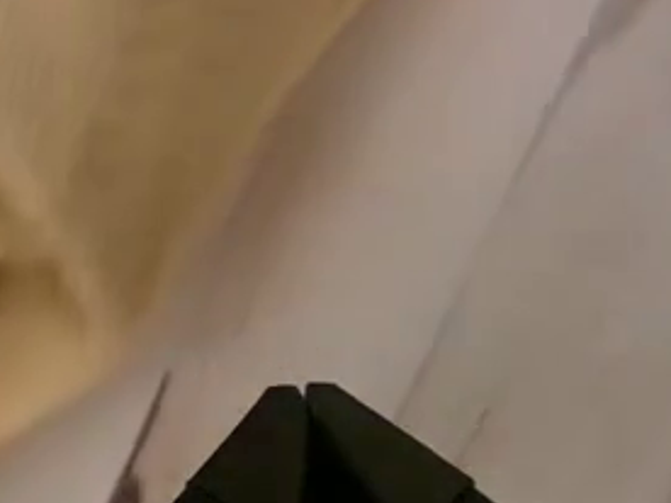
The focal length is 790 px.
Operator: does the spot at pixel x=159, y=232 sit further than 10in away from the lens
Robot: No.
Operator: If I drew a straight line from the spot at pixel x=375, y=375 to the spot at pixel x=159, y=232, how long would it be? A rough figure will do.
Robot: Around 2in.
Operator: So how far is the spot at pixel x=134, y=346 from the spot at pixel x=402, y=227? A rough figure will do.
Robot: Around 2in.
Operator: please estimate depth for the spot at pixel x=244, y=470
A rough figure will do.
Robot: Around 3in.
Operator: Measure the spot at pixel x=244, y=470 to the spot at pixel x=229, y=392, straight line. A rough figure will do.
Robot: Around 3in.
